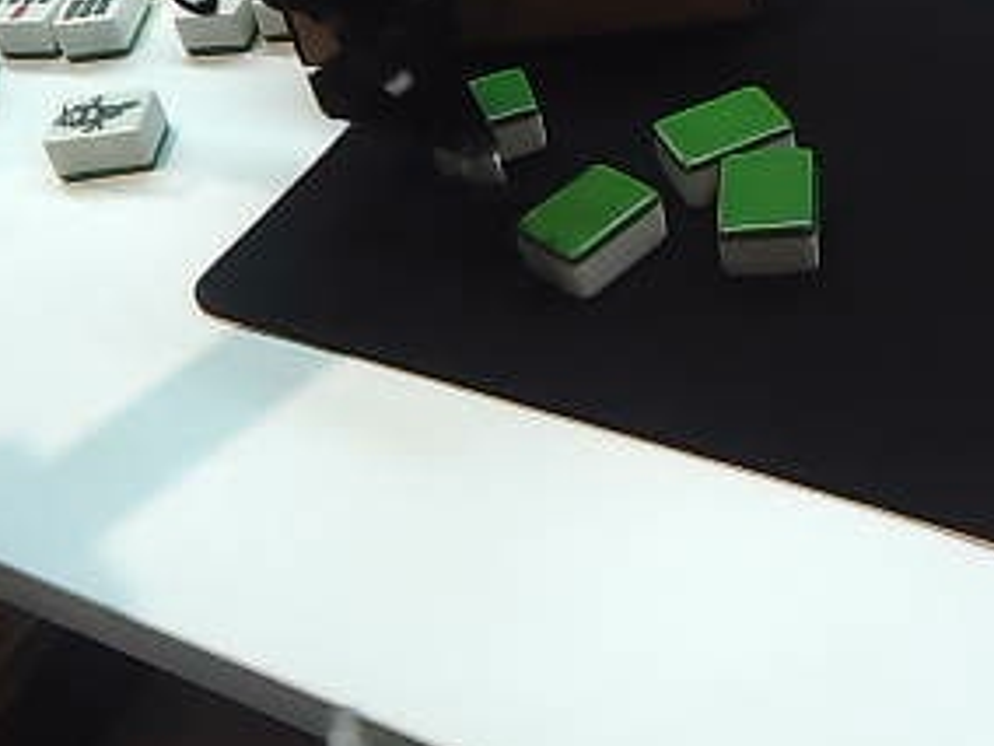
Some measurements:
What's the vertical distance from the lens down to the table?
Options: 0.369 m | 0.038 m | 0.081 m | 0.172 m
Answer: 0.369 m
